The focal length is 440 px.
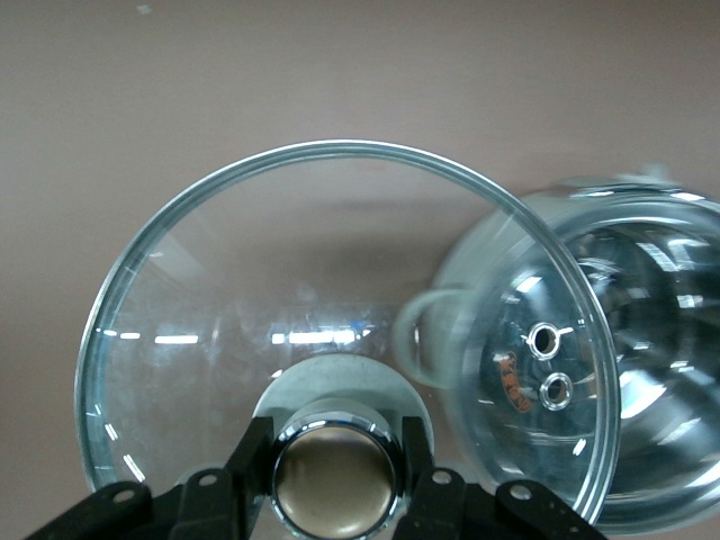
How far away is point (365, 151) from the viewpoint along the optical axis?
191 mm

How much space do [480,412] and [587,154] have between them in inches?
10.28

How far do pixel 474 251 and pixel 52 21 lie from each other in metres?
0.412

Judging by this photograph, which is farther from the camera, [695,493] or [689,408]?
[689,408]

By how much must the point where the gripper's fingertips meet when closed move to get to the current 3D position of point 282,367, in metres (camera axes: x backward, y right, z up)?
(-0.169, -0.051, -0.008)

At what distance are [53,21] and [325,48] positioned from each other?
23.9 cm

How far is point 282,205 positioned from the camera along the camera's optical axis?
0.374m

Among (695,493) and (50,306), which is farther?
(50,306)

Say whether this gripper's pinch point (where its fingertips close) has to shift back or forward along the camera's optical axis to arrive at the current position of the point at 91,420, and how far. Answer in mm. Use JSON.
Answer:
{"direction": "forward", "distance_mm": 36}

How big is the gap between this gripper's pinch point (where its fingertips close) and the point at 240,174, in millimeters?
118

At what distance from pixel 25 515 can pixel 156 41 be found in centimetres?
50.8

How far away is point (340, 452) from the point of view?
0.135 meters

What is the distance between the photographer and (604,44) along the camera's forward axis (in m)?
0.371

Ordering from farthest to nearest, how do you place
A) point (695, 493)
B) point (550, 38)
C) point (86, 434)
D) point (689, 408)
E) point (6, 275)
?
1. point (6, 275)
2. point (550, 38)
3. point (689, 408)
4. point (695, 493)
5. point (86, 434)

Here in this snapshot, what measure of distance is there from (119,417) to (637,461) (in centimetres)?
36.3

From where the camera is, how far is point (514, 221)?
20.1 cm

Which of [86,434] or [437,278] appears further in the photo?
[437,278]

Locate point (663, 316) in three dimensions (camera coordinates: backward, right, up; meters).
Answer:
(-0.343, 0.238, -0.033)

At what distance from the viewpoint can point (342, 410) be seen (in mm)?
140

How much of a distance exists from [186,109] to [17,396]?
1.118ft

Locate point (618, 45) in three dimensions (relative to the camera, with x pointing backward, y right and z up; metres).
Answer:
(-0.371, 0.219, 0.197)

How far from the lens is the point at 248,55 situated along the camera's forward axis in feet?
1.245

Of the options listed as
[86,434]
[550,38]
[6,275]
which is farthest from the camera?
[6,275]

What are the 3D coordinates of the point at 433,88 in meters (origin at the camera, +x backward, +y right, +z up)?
(-0.381, 0.061, 0.164)

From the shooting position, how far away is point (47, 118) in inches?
15.48

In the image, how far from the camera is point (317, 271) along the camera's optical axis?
15.29 inches

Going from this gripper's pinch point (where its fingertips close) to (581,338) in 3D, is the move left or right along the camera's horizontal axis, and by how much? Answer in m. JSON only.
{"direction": "right", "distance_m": 0.109}
